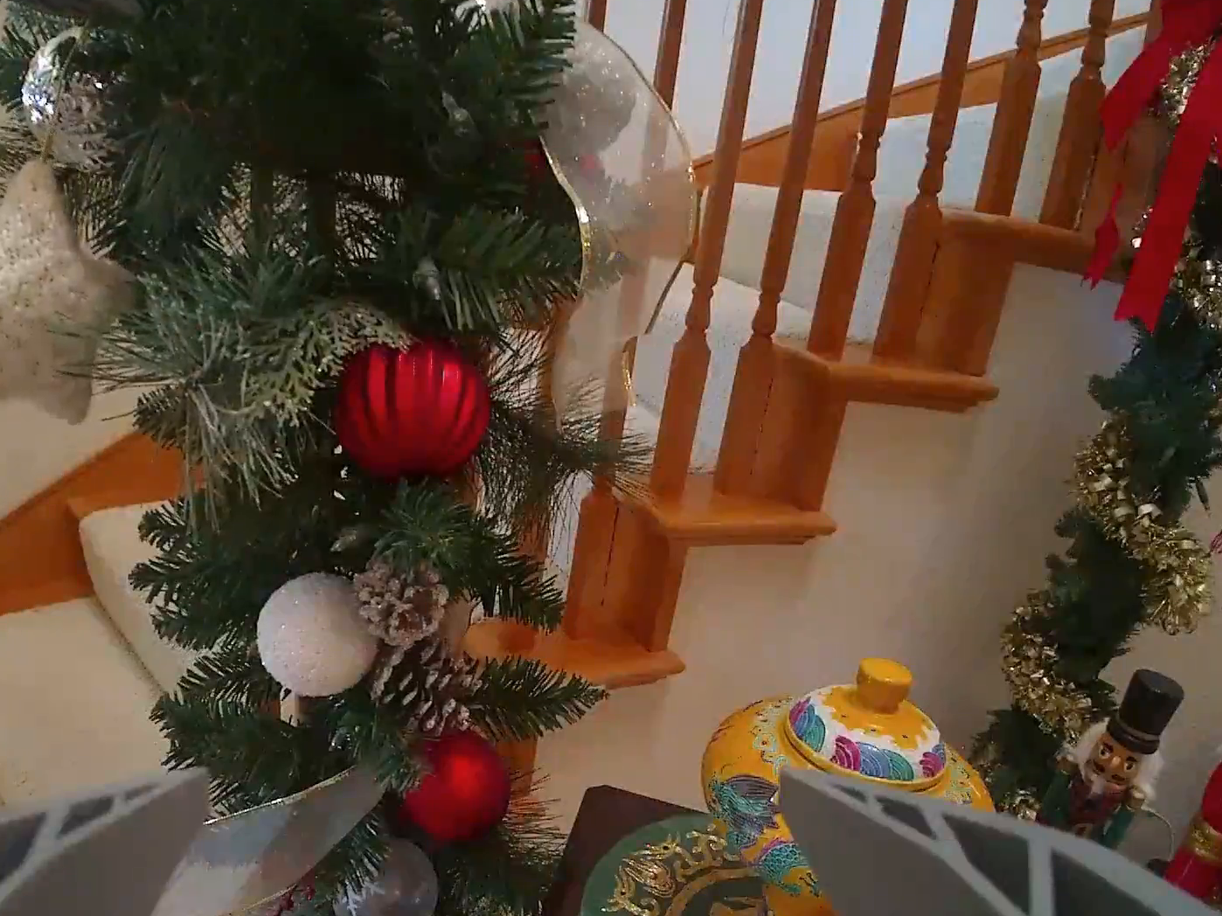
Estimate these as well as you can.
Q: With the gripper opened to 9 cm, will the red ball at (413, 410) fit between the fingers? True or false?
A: True
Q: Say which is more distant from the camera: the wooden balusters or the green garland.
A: The wooden balusters
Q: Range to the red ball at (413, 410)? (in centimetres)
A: About 39.5 cm
